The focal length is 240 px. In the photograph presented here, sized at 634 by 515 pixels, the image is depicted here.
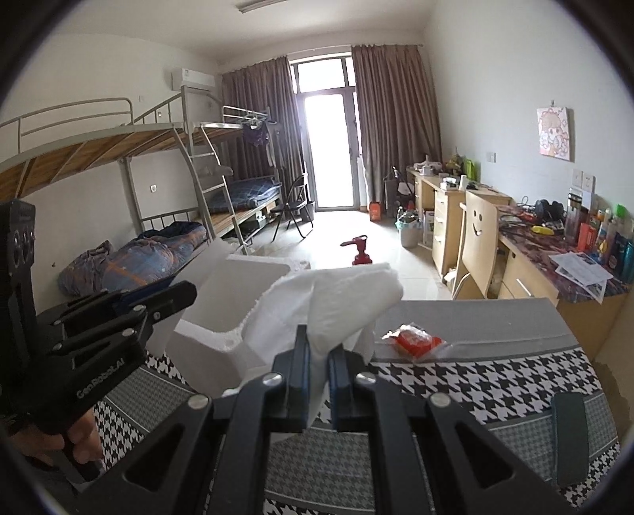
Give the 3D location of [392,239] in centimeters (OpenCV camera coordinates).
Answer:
(86.9, -36.2, 269.9)

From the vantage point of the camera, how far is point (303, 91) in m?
3.076

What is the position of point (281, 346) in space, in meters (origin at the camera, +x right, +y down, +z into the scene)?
(-0.021, 0.043, 0.133)

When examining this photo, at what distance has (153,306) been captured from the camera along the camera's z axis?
0.423 feet

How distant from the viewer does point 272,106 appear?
310.8 cm

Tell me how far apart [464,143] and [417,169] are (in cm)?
70.5

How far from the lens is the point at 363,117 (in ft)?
9.806

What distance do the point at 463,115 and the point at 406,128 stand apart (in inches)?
45.25

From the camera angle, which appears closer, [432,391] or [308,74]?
[432,391]

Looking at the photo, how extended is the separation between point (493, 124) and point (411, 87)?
1934mm

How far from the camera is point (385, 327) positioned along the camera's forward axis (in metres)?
0.424

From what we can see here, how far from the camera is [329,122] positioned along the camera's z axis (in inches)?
128.67

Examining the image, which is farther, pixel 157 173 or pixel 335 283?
pixel 157 173

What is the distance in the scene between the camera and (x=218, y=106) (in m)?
3.178

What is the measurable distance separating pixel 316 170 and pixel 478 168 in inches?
98.49

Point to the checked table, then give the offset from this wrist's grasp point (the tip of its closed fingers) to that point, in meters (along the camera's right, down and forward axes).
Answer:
[495, 380], offset (0.272, 0.132, 0.139)

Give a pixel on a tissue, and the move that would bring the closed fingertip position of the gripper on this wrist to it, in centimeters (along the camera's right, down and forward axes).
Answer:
(329, 301), offset (0.5, -2.2, -1.3)

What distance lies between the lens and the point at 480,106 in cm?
145.2

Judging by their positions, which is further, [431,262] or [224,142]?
[224,142]
